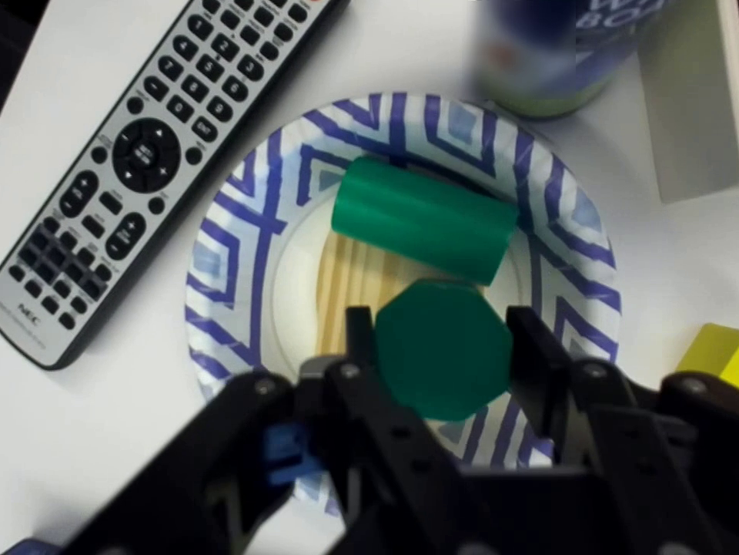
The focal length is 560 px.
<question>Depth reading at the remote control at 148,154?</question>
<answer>About 222 mm</answer>
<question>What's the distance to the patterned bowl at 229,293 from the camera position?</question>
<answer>About 213 mm</answer>
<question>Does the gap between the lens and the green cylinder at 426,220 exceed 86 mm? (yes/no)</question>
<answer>Yes</answer>
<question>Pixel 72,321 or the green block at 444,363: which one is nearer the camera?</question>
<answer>The green block at 444,363</answer>
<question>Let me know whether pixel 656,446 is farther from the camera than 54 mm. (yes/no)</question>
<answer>Yes</answer>
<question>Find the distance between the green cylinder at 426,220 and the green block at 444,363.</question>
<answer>About 57 mm</answer>
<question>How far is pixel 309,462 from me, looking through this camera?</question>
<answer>About 120 mm</answer>
